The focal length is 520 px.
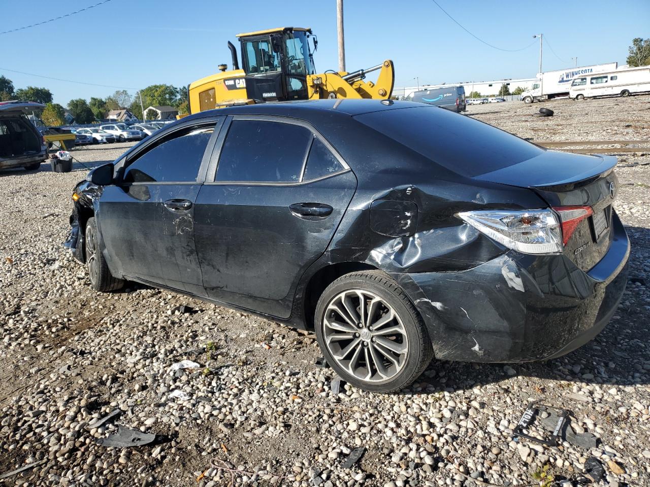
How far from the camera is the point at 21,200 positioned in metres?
13.1

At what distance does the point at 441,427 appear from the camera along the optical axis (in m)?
2.77

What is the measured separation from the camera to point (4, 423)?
3121mm

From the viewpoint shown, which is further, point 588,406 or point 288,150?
point 288,150

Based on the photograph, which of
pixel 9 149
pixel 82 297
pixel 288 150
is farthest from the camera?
pixel 9 149

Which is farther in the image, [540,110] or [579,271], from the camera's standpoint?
[540,110]

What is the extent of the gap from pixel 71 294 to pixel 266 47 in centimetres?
1196

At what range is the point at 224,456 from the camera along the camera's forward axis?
2.69 m

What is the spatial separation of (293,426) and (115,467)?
94 centimetres

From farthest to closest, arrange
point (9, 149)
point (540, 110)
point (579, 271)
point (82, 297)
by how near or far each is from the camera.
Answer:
point (540, 110)
point (9, 149)
point (82, 297)
point (579, 271)

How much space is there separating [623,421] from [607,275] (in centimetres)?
77

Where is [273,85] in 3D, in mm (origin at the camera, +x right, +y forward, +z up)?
(-1543, 15430, 4734)

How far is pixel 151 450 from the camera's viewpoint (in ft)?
9.10

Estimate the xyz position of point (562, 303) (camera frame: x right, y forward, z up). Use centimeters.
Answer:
(120, 262, -30)

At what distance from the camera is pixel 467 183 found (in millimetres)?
2723

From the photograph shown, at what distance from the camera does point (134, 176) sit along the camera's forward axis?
447 centimetres

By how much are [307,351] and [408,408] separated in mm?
1005

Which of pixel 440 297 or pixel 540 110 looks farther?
pixel 540 110

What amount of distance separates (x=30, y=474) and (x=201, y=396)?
3.21 ft

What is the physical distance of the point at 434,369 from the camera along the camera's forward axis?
10.9 ft

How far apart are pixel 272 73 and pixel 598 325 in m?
14.1

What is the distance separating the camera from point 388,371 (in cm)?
302

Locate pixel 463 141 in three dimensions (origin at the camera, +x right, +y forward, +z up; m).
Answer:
(0.88, 3.28, 0.65)
